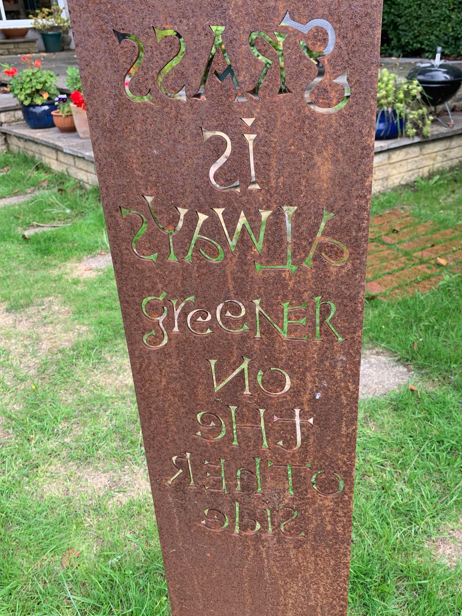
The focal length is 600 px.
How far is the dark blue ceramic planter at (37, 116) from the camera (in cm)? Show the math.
Endpoints: (21, 107), (56, 107)
Physical size ≈ 36.7 cm
Size in pixels = 56 − 21 = 35 px
Distance = focal length × physical size / size in pixels = 600 × 36.7 / 35 = 629.1 cm
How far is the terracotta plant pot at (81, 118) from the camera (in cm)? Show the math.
Endpoints: (75, 104), (83, 139)
Physical size ≈ 33.1 cm
Size in pixels = √((83 − 75)² + (139 − 104)²) = 36 px
Distance = focal length × physical size / size in pixels = 600 × 33.1 / 36 = 551.7 cm
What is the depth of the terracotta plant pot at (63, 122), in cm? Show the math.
Endpoints: (51, 112), (75, 131)
Physical size ≈ 30.4 cm
Size in pixels = √((75 − 51)² + (131 − 112)²) = 31 px
Distance = focal length × physical size / size in pixels = 600 × 30.4 / 31 = 588.4 cm
